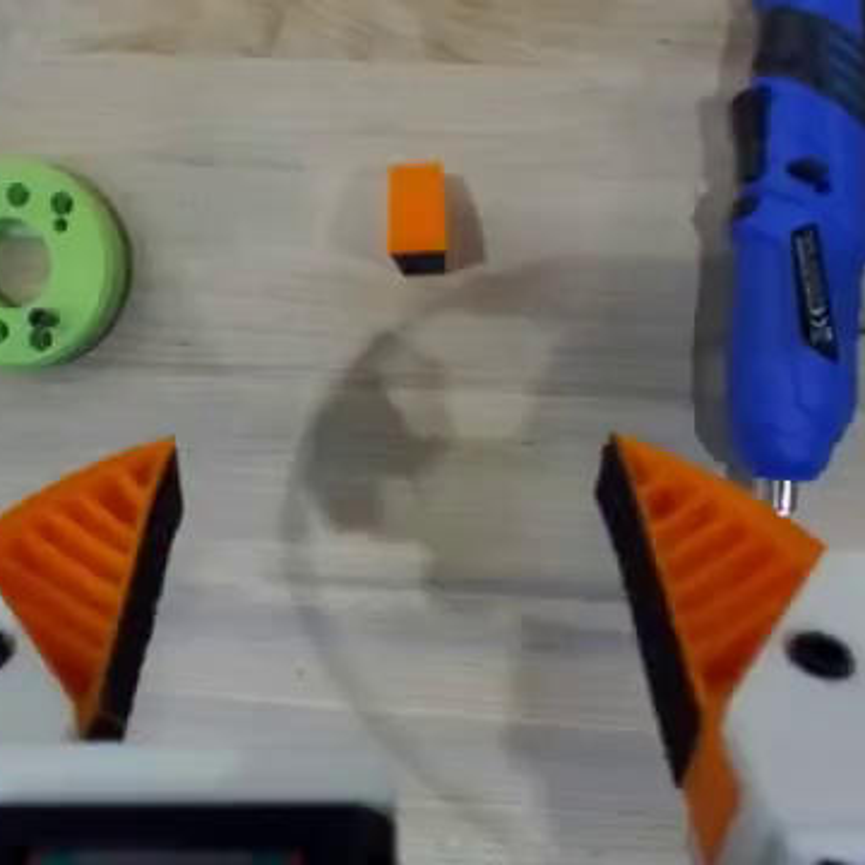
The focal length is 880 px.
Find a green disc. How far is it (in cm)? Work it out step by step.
Position in the image: (1, 193)
Edges: (19, 159), (19, 366)
Span in pixels = 366 − 159 = 207 px
Actual span ≈ 8.6 cm
Distance from the camera = focal length × actual span ÷ span in pixels = 880 × 8.6 ÷ 207 = 36.6 cm
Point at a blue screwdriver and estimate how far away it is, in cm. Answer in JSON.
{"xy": [808, 106], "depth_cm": 32.5}
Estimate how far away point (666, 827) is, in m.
0.388
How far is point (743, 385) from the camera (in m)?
0.337
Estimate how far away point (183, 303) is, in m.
0.385
